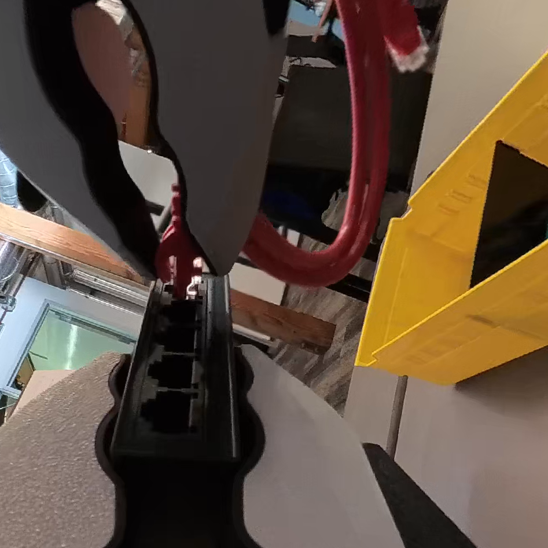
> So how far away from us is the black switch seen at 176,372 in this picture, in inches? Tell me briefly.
4.1 in.
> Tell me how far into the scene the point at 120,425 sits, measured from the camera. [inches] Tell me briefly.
It's roughly 3.2 in from the lens.
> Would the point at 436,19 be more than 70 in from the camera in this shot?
Yes
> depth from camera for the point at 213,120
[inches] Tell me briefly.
It's 4.0 in away.
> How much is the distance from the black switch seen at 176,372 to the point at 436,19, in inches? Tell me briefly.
Looks like 184.3 in.
